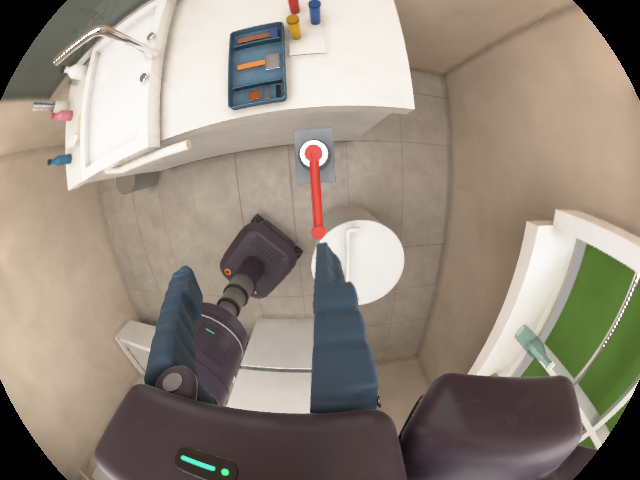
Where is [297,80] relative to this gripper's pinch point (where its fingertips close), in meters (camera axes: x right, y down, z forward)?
(-0.052, -0.397, 0.204)

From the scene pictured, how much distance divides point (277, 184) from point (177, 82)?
3.247ft

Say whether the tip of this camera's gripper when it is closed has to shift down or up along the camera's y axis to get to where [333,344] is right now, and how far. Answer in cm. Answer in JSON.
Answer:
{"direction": "down", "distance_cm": 2.1}

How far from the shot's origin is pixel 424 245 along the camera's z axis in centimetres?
149.4

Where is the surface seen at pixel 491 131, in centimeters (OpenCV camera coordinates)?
(95.1, -60.2, 78.0)

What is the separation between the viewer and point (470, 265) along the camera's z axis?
45.27 inches

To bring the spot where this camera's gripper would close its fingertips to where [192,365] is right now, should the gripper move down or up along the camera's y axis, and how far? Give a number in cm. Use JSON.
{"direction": "down", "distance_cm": 5.4}

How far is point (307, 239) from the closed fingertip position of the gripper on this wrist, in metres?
1.296

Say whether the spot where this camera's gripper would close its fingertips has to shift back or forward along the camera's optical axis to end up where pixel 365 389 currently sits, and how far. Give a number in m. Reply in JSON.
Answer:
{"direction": "back", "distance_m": 0.139}

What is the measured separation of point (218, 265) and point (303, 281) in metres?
0.708

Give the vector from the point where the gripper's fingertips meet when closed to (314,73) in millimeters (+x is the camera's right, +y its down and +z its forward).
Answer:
(-12, -414, 197)

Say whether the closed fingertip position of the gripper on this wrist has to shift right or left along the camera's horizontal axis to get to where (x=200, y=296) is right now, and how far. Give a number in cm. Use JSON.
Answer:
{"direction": "left", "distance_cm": 11.3}

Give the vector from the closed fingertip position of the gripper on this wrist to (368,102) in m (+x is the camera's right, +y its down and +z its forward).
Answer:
(0.116, -0.344, 0.221)

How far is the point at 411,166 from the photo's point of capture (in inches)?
51.15

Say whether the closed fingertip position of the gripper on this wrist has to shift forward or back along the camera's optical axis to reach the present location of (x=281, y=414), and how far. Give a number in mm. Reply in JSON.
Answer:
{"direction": "back", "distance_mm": 149}

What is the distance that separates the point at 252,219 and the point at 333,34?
117.2cm

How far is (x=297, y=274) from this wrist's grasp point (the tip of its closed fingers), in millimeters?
1420

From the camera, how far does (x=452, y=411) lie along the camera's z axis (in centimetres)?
3.9

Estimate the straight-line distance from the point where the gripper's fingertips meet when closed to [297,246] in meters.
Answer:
1.254

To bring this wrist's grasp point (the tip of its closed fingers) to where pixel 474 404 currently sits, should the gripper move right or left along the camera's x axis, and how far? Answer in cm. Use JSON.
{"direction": "right", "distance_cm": 4.9}
